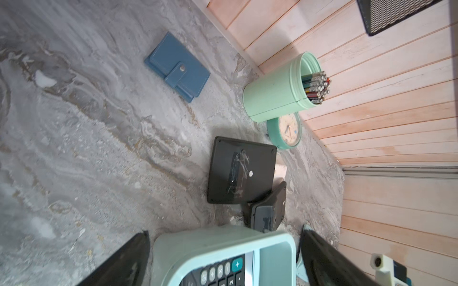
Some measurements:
<question>Of the blue wallet and the black calculator, which one is closer to the gripper's fingertips? Format: JSON</question>
<answer>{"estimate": "black calculator"}</answer>
<question>Would the green clock come within reach after the fingertips travel 100 cm straight toward it? Format: JSON</question>
<answer>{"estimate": true}</answer>
